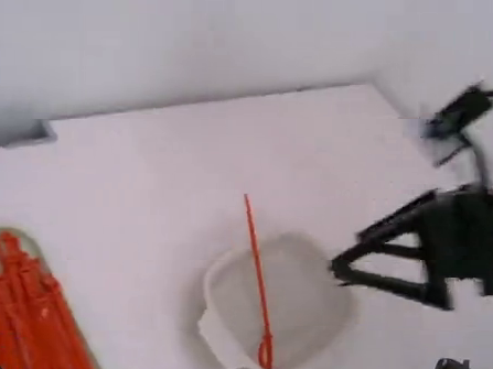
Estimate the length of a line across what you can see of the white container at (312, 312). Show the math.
Actual span ≈ 14.2 cm
Opposite edges: (243, 249), (304, 367)
Span in the image = √((304 − 243)² + (367 − 249)²) = 133 px
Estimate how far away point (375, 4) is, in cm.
75.4
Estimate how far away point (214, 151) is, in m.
0.612
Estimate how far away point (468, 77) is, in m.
0.858
